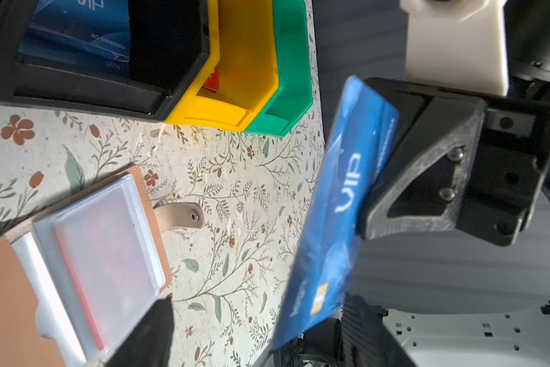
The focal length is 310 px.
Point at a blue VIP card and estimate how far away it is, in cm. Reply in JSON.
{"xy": [367, 119], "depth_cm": 11.0}
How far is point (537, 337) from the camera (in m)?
0.344
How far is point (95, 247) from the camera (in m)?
0.202
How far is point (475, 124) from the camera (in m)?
0.143
